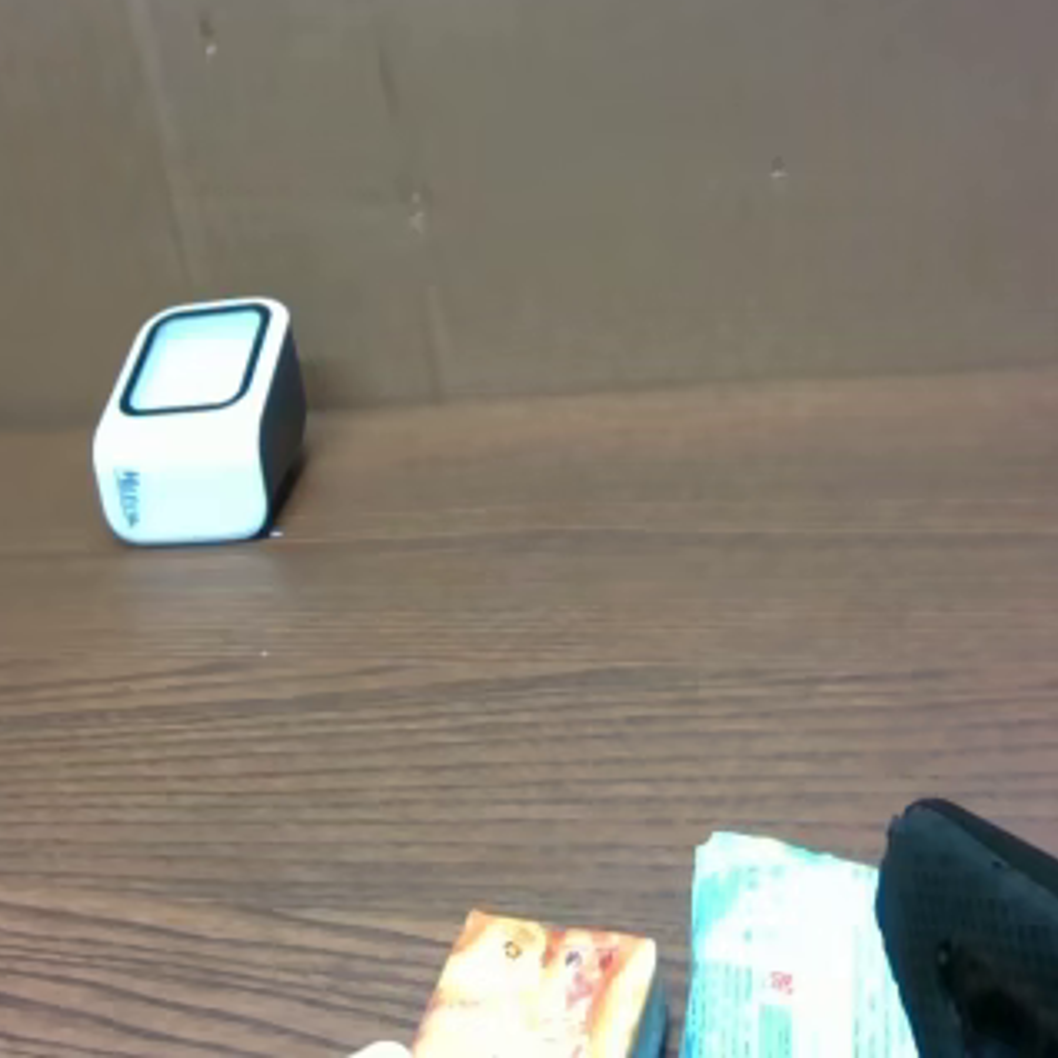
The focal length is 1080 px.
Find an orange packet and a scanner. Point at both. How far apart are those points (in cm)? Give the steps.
Orange packet: at (547, 983), depth ≈ 26.0 cm
Scanner: at (201, 417), depth ≈ 53.4 cm
Difference across the image ≈ 19.3 cm
Depth difference = 53.4 - 26.0 = 27.4 cm
Total distance = √(difference across the image² + depth difference²) = √(19.3² + 27.4²) = 33.5 cm
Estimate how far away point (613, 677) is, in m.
0.400
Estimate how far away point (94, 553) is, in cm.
56.4
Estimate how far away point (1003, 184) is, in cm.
52.5
